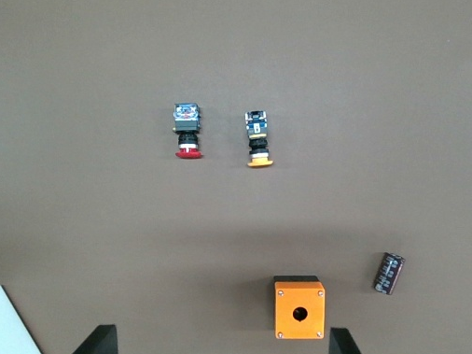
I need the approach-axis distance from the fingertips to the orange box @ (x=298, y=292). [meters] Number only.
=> 0.355
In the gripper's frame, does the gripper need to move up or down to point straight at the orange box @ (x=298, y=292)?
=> down
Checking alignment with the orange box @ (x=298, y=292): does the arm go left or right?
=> right
